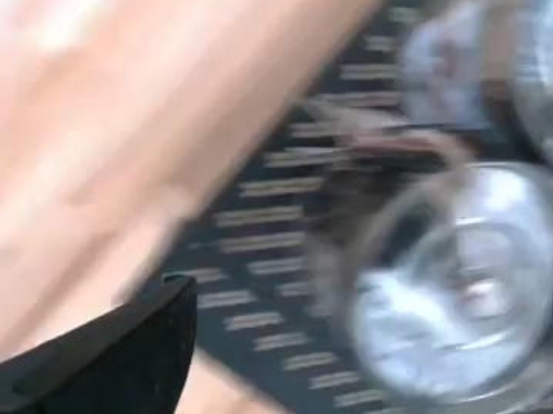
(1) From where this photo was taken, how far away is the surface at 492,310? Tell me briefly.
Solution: The surface at 492,310 lies at roughly 0.139 m from the camera.
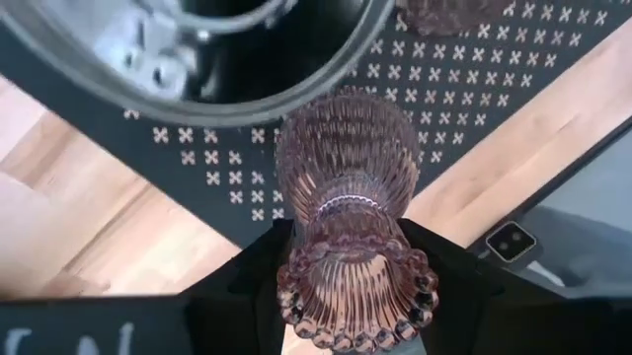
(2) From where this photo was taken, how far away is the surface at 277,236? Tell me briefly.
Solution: The surface at 277,236 lies at roughly 0.089 m from the camera.
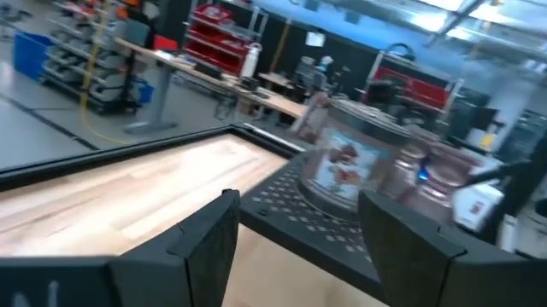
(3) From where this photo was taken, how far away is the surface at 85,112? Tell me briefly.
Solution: The surface at 85,112 lies at roughly 2.720 m from the camera.
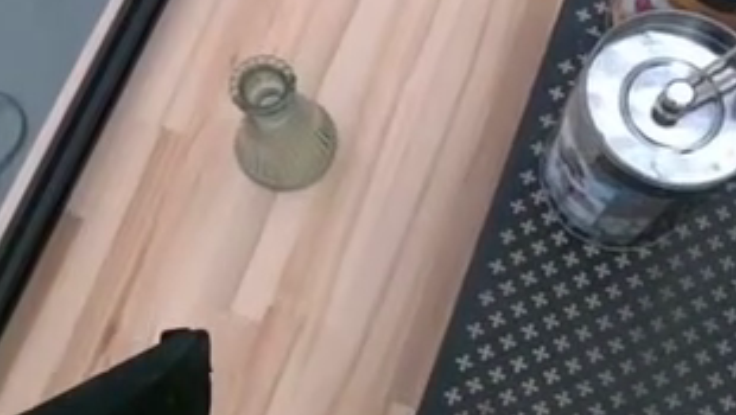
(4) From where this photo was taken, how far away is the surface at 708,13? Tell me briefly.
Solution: The surface at 708,13 lies at roughly 0.316 m from the camera.
